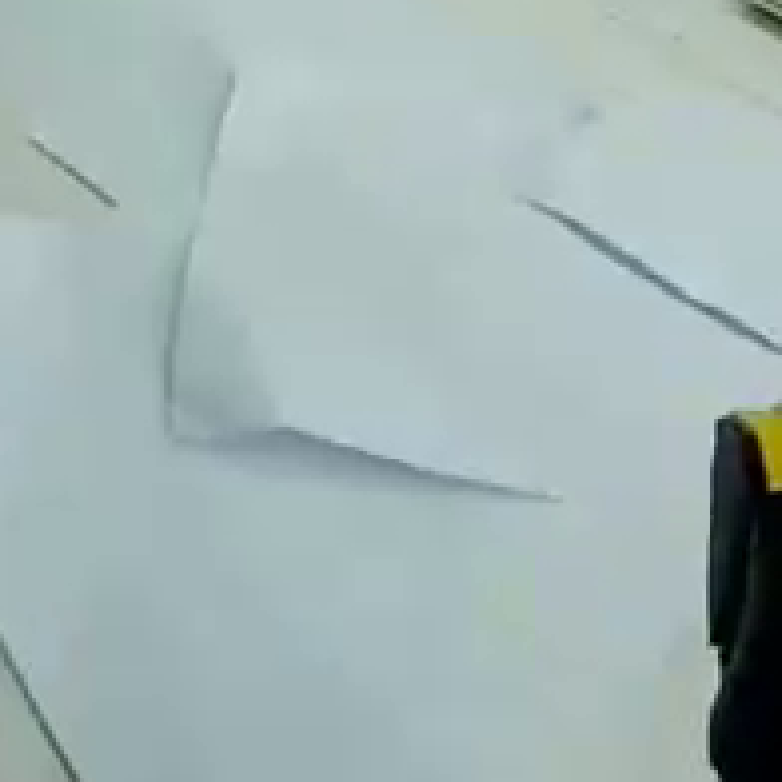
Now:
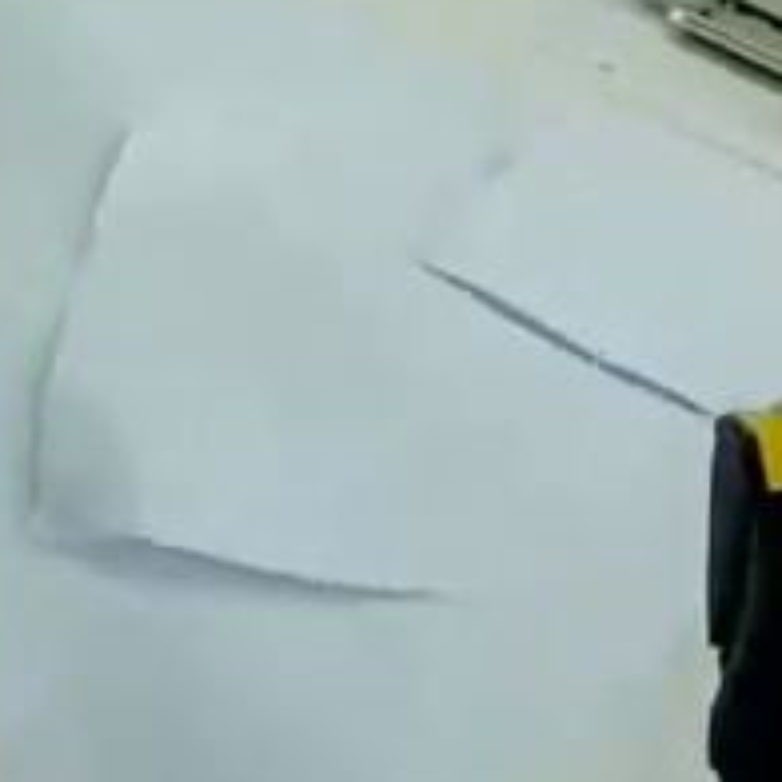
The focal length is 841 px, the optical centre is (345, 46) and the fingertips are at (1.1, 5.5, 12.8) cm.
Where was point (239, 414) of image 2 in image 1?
[363, 326]
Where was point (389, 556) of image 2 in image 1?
[506, 458]
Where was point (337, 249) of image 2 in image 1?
[441, 185]
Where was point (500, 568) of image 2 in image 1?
[607, 478]
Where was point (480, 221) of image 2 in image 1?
[570, 167]
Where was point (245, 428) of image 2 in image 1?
[369, 339]
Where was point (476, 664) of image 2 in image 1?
[588, 563]
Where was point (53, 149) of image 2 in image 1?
[164, 83]
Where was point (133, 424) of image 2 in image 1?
[264, 332]
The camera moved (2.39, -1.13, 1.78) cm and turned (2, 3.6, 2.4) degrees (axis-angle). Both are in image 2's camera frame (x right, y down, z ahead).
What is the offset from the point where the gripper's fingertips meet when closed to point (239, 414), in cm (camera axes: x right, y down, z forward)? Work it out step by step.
In image 1: (363, 326)
Lens distortion: too large to triangulate
Depth by eye ≈ 22.6 cm
Right of the camera ≈ -3.1 cm
Down from the camera ≈ 10.7 cm
Offset = (right, down, depth) - fingertips = (-3.1, 10.7, 22.6) - (1.1, 5.5, 12.8) = (-4.2, 5.2, 9.8) cm
Between the fingers? no
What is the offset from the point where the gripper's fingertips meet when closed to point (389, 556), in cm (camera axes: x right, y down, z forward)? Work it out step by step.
In image 1: (506, 458)
Lens distortion: too large to triangulate
Depth by eye ≈ 18.8 cm
Right of the camera ≈ 1.1 cm
Down from the camera ≈ 13.2 cm
Offset = (right, down, depth) - fingertips = (1.1, 13.2, 18.8) - (1.1, 5.5, 12.8) = (0.0, 7.7, 6.0) cm
Between the fingers? no
